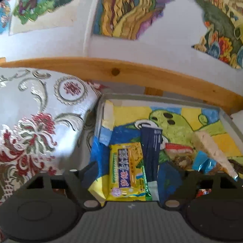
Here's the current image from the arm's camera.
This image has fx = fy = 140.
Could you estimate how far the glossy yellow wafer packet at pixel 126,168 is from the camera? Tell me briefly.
Depth: 191 millimeters.
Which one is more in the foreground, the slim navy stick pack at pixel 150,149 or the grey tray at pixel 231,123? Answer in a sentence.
Pretty sure it's the slim navy stick pack.
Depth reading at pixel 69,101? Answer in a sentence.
I'd estimate 228 millimeters.
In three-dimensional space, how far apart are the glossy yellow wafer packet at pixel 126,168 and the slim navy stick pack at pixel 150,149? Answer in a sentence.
They're about 70 millimeters apart.
